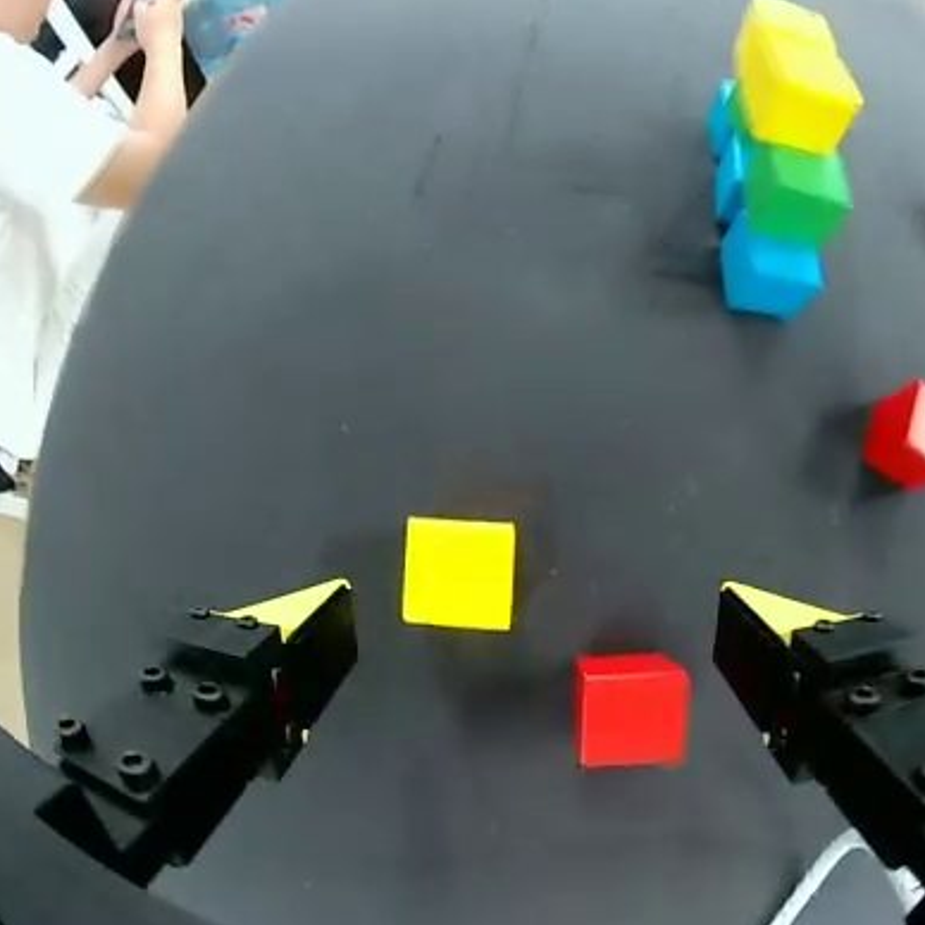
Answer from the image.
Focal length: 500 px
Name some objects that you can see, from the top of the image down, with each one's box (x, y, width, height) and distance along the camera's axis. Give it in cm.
yellow cube: [734, 33, 129, 122], 12.0 cm
blue cube: [708, 79, 29, 81], 20.0 cm
blue cube: [713, 136, 36, 90], 18.3 cm
green cube: [744, 143, 109, 105], 14.1 cm
blue cube: [720, 219, 105, 100], 16.5 cm
yellow cube: [403, 517, 112, 115], 13.4 cm
red cube: [575, 653, 114, 115], 12.4 cm

